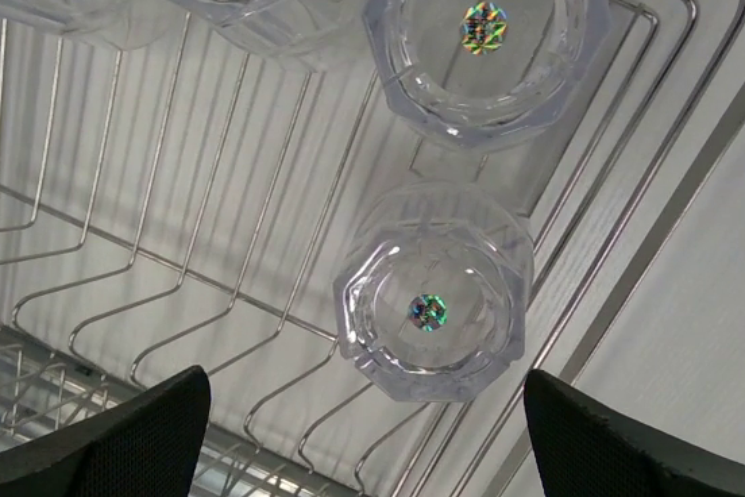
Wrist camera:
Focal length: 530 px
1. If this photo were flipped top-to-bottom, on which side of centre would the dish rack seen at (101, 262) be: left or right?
left
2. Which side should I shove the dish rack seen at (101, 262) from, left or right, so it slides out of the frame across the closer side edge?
right
